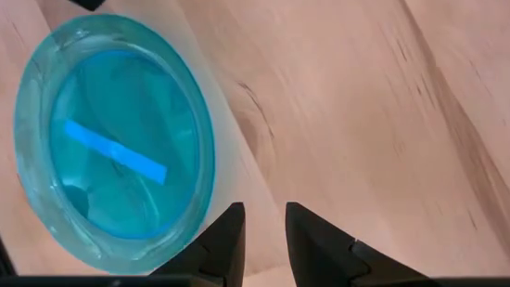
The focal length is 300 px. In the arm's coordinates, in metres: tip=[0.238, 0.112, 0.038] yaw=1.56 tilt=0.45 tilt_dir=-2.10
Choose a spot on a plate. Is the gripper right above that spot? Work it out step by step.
Plate: at (113, 141)
Spot straight below the gripper: (297, 186)
Gap right in the image ≈ -0.116 m
Gap up in the image ≈ 0.019 m
Image right, in the arm's axes = (cos(yaw), sin(yaw)) = (cos(1.56), sin(1.56)) = (0.011, 1.000)
Image up, in the arm's axes = (-sin(yaw), cos(yaw)) = (-1.000, 0.011)
Move = gap right * image right + gap up * image up = -0.116 * (0.011, 1.000) + 0.019 * (-1.000, 0.011) = (-0.020, -0.116) m
Target = tip + move = (0.238, 0.112) + (-0.020, -0.116) = (0.218, -0.004) m
Length of the move = sqrt((-0.020)^2 + (-0.116)^2) = 0.118 m
Lined up (within 0.02 m)? 0.118 >= 0.02, so no
